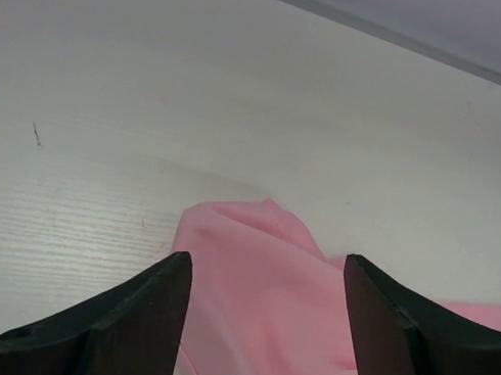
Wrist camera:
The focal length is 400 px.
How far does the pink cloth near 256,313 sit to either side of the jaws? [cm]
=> 1.3 centimeters left
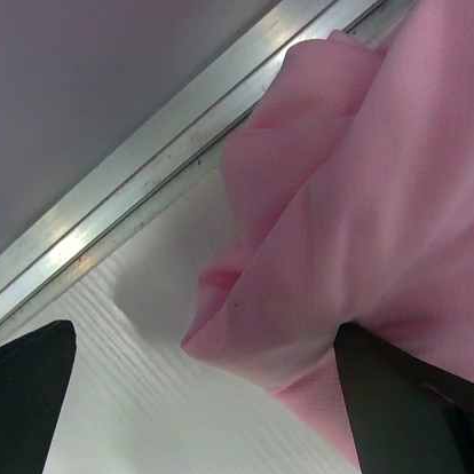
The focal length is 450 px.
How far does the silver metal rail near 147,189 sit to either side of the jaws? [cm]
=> 2.2 centimeters left
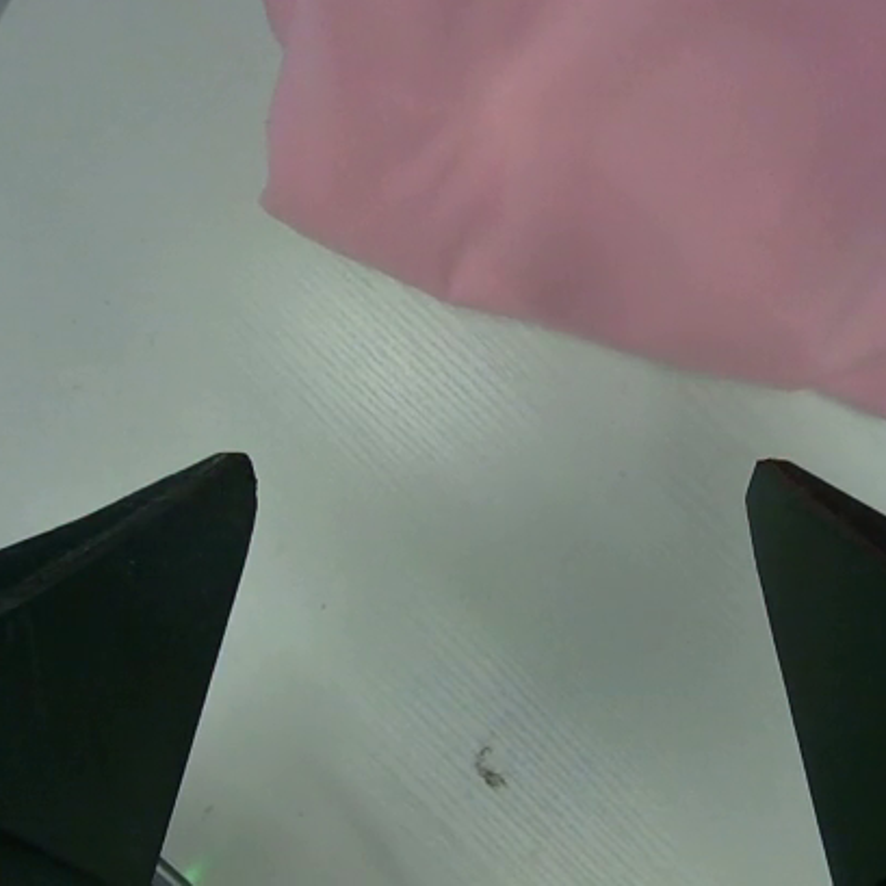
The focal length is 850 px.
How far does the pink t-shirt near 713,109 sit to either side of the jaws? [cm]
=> 5.4 centimeters right
